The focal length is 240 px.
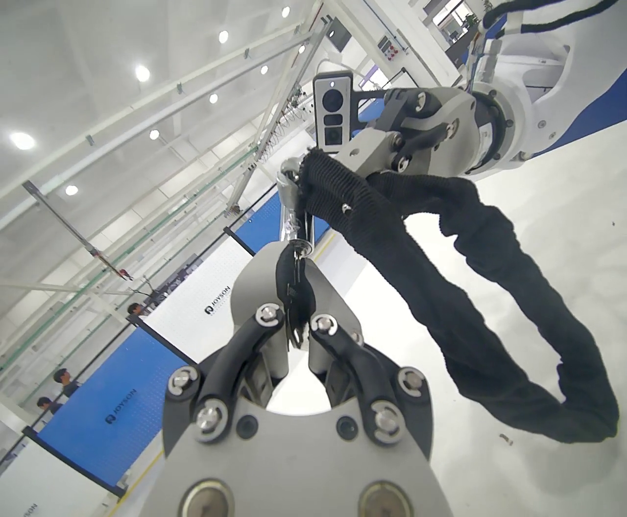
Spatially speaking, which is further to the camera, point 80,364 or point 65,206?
point 80,364

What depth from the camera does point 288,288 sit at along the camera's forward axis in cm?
11.6

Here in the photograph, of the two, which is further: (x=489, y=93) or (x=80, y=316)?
(x=80, y=316)

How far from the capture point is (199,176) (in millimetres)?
5913

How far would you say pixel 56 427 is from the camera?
6.602 ft

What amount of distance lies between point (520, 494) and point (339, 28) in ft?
23.56

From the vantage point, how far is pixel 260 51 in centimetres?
460.8

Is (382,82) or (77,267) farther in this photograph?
(382,82)

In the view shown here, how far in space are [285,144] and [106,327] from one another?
599.8 centimetres

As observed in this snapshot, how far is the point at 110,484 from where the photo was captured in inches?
84.64

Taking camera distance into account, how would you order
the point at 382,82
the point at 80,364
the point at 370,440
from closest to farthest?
the point at 370,440
the point at 80,364
the point at 382,82

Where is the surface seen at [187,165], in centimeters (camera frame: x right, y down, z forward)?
(-267.7, -231.4, 549.8)

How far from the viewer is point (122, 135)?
3433mm

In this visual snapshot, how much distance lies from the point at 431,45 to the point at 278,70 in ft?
11.26

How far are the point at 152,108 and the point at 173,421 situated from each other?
514.5cm

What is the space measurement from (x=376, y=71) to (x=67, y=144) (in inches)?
236.15

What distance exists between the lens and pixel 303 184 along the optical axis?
4.56 inches

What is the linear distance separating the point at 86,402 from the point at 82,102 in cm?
371.1

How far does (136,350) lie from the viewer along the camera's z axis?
240.4 centimetres

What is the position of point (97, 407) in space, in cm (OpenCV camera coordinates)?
(-203.7, 146.4, 219.4)

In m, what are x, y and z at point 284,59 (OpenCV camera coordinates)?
(-0.363, -4.842, 5.378)

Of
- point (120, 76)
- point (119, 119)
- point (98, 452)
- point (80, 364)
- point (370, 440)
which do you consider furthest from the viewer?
point (80, 364)

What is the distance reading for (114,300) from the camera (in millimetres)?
4886
